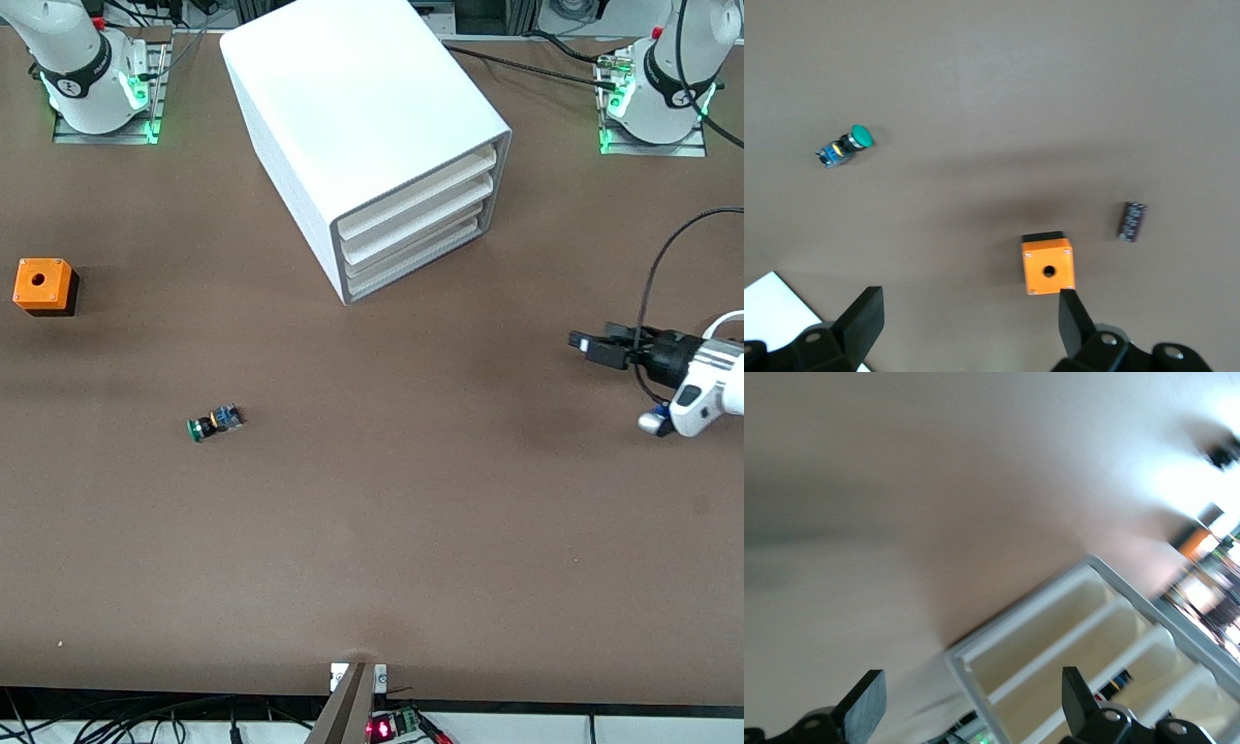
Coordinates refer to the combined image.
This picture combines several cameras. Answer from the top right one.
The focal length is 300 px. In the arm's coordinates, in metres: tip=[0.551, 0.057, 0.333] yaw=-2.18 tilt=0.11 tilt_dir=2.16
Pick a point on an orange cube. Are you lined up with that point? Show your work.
Orange cube: at (1047, 265)
Where the gripper would land: (993, 177)
Gap right in the picture ≈ 0.082 m
Gap up in the picture ≈ -0.127 m
Picture right, in the arm's axes = (cos(yaw), sin(yaw)) = (cos(-2.18), sin(-2.18)) = (-0.572, -0.820)
Picture up, in the arm's axes = (-sin(yaw), cos(yaw)) = (0.820, -0.572)
Move = gap right × picture right + gap up × picture up = 0.082 × (-0.572, -0.820) + (-0.127) × (0.820, -0.572) = (-0.151, 0.005) m
Target = tip + move = (0.551, 0.057) + (-0.151, 0.005) = (0.400, 0.062) m
Distance to move = √((-0.151)² + 0.005²) = 0.151 m
Lined up (within 0.02 m)? 0.151 ≥ 0.02, so no
